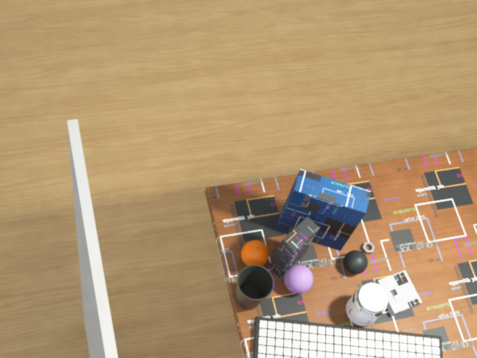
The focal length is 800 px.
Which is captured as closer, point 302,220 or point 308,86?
point 302,220

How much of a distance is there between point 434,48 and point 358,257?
6.093 ft

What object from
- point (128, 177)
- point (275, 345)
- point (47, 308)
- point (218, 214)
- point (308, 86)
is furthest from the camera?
point (308, 86)

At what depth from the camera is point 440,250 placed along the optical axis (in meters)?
1.97

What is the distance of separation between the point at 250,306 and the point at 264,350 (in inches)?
4.02

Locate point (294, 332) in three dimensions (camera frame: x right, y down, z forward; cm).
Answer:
(12.4, 34.3, 180.0)

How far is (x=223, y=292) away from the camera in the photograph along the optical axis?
9.275ft

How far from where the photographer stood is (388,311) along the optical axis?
1873 mm

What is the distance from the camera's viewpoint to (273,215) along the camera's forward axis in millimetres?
1944

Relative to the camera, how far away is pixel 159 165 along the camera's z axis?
3.02 meters

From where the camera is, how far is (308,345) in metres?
1.79

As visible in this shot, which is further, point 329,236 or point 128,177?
point 128,177

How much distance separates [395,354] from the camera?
181.1 cm

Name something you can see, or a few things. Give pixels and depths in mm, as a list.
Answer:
- jar [367, 304]: 1766 mm
- box [399, 293]: 1870 mm

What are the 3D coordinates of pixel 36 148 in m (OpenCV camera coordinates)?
(-0.747, -0.115, 2.980)

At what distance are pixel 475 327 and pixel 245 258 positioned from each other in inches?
22.28

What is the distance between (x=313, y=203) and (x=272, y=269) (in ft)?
0.68

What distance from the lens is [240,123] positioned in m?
3.16
